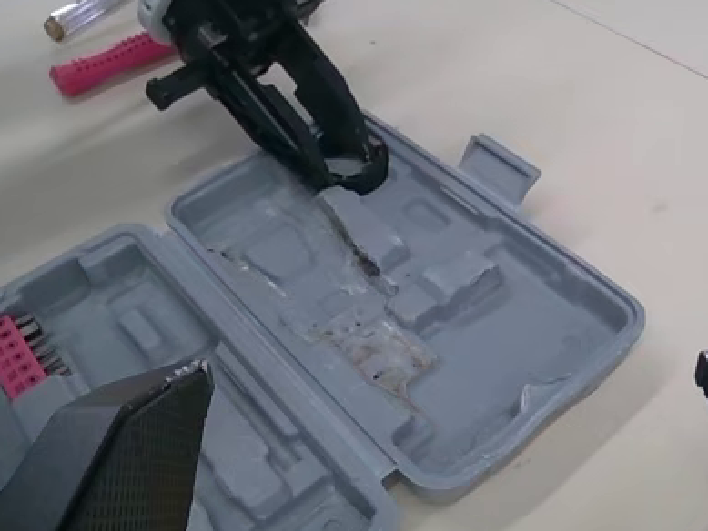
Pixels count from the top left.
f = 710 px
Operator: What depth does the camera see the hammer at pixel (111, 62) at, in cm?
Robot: 45.1 centimeters.
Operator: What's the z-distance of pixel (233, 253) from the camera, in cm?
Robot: 34.1 centimeters.
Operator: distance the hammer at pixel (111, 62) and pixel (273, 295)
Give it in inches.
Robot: 8.7 inches.
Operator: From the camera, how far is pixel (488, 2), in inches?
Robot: 19.2 inches.
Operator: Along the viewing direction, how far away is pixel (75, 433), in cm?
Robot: 7.4 centimeters.
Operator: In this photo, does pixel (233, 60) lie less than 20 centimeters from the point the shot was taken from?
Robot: Nope.
